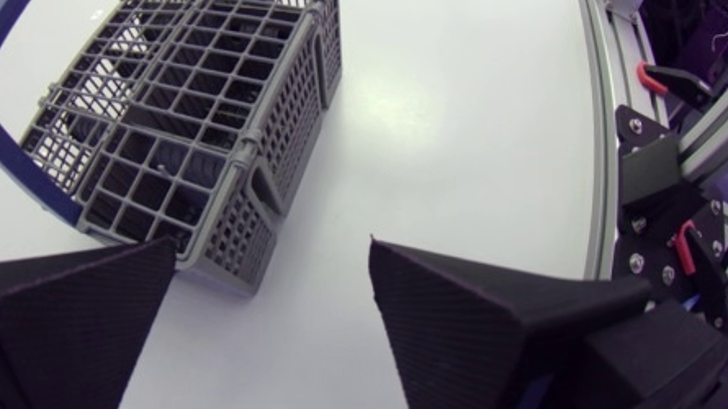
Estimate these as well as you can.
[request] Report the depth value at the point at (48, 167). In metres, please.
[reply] approx. 0.143m
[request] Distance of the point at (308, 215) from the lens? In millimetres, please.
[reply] approx. 268mm
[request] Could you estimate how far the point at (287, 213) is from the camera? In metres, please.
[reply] approx. 0.261m
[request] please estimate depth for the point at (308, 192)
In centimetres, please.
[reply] approx. 27.4cm
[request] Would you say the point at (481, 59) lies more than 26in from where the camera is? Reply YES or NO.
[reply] NO
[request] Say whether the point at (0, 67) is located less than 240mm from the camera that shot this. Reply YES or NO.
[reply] NO
